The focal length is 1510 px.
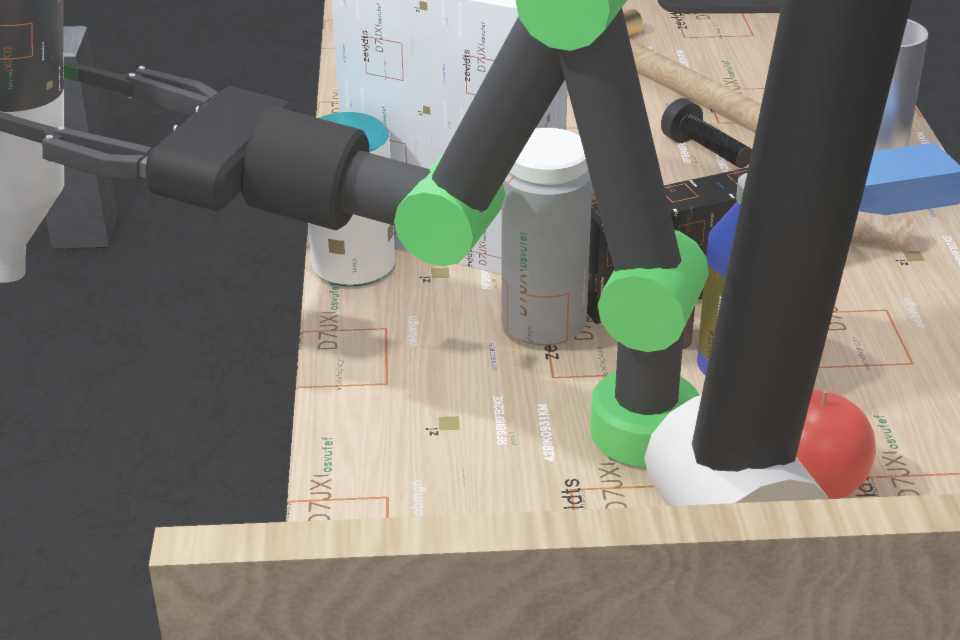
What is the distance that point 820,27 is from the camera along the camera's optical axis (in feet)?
1.934

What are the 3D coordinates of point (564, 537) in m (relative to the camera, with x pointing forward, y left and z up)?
(0.548, -0.031, -0.079)

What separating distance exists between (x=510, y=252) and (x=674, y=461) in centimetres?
36.7

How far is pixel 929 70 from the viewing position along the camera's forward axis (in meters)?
3.027

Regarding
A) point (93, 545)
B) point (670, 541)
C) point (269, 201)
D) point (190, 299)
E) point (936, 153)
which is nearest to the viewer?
point (670, 541)

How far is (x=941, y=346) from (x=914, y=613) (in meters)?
0.570

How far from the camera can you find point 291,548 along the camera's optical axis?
0.544m

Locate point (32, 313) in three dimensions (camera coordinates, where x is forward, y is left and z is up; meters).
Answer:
(2.345, 0.693, 0.010)

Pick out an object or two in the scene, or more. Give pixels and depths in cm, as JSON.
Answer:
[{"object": "bolt", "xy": [693, 127], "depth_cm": 134.0}]

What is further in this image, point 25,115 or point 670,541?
point 25,115

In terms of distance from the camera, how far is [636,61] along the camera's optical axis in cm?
147.1

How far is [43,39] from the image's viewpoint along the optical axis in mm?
1022

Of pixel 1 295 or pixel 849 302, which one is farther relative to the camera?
pixel 1 295

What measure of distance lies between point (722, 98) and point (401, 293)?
1.331ft

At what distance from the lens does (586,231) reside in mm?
1069

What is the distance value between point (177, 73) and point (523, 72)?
2.268 meters

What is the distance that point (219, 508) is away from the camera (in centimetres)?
197.3

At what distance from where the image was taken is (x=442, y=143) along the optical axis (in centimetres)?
114.7
